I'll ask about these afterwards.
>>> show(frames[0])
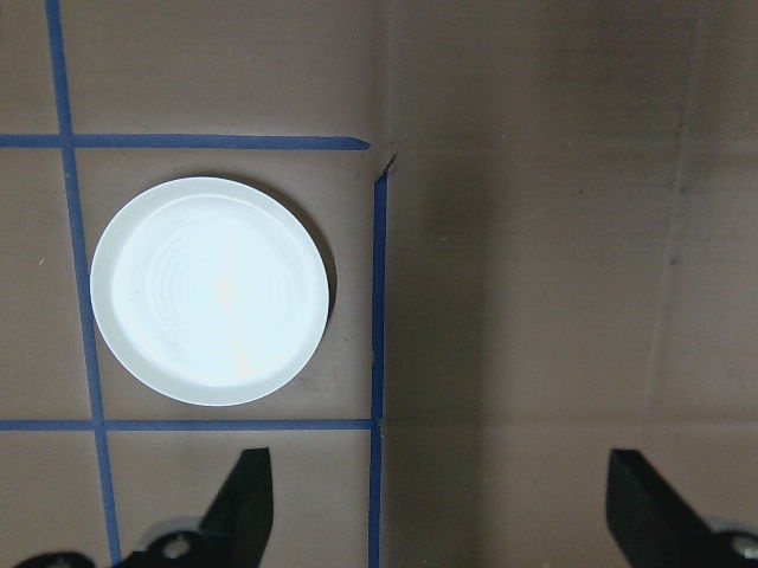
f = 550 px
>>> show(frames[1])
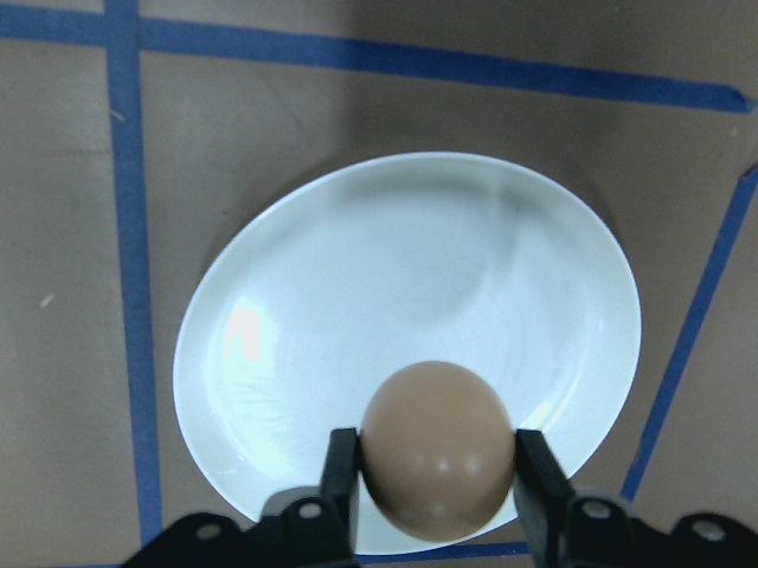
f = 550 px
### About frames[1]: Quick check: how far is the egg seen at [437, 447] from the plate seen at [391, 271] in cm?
about 9.4 cm

